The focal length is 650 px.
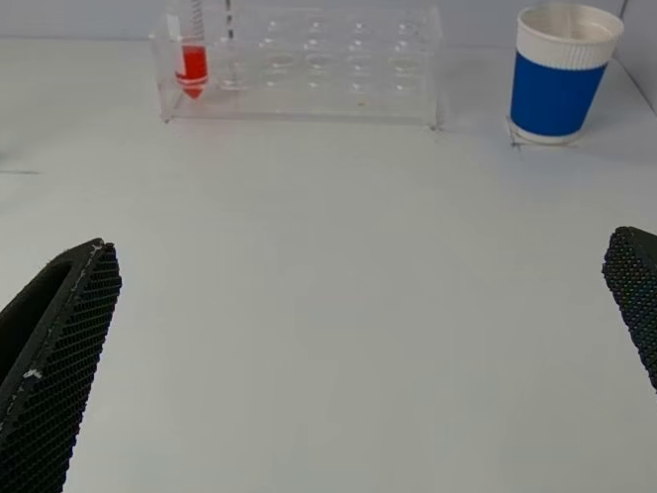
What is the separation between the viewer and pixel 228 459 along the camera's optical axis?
0.948 ft

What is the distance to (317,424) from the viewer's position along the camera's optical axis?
306 mm

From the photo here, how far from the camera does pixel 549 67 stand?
0.47m

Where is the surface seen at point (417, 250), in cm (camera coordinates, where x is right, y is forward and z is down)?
(5.5, 41.0, 0.3)

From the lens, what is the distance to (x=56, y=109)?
1.813ft

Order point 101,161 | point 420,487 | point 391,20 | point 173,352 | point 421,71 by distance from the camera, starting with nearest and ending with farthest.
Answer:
point 420,487, point 173,352, point 101,161, point 421,71, point 391,20

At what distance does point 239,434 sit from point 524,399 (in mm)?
142

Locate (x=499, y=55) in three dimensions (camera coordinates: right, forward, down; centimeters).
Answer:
(16.6, 64.5, -18.6)

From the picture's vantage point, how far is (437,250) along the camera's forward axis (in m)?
0.41

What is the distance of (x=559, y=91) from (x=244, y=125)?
0.801ft

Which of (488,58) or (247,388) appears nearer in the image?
(247,388)

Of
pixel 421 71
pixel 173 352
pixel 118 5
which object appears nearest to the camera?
pixel 173 352

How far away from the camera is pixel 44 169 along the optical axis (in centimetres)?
47.9

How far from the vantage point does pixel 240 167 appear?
0.48m

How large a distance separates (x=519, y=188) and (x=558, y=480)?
0.24 meters

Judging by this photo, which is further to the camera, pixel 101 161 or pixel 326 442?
pixel 101 161

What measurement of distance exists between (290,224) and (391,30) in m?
0.25

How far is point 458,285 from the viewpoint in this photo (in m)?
0.39

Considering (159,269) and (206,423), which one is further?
(159,269)

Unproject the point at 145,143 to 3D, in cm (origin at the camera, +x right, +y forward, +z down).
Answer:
(-14.5, 51.2, -8.1)

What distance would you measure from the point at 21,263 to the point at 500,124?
1.245 ft

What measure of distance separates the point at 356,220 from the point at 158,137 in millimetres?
189

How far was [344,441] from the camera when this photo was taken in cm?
29.9
